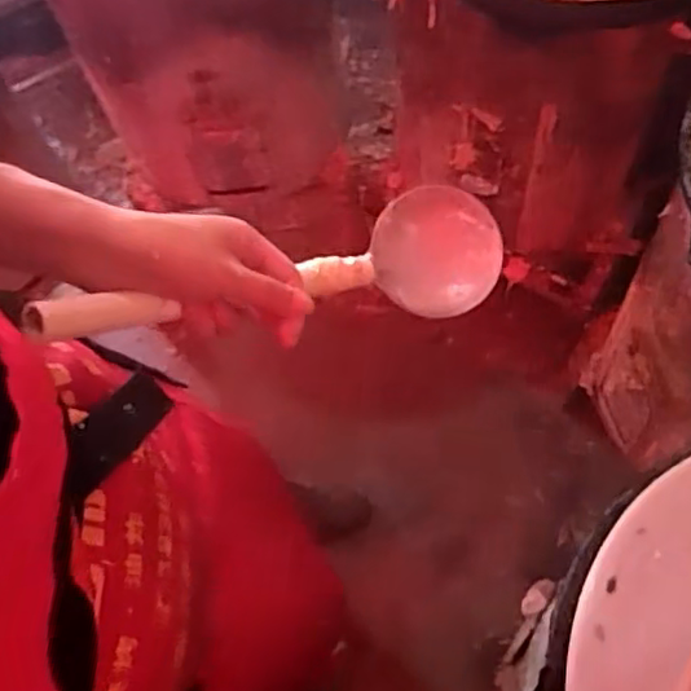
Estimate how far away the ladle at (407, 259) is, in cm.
49.0
